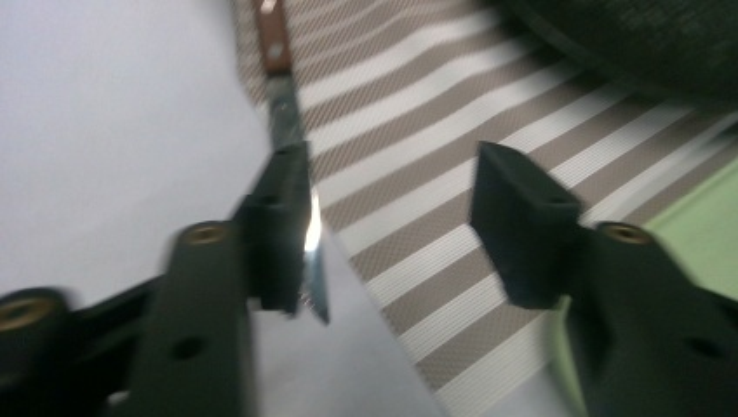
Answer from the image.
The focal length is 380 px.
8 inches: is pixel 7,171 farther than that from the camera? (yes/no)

no

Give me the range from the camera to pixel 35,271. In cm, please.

I'd estimate 13.4 centimetres.

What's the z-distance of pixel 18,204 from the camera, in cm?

14.2 centimetres.

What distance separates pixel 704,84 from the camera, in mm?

Pixel 704,84 sits about 169 millimetres away.

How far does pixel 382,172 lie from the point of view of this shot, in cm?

It's 16.0 centimetres away.

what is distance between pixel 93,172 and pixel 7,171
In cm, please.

Best guess: 3.1 centimetres.

